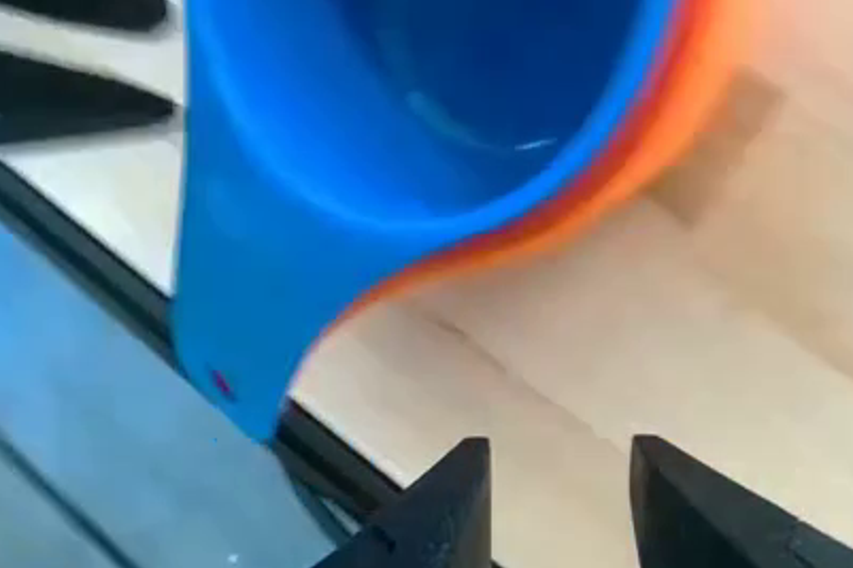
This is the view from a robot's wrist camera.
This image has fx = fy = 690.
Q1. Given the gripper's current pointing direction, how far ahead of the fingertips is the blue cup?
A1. Roughly 5.8 centimetres.

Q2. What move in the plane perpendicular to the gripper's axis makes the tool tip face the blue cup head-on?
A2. 2.9 centimetres to the left; 5.6 centimetres up.

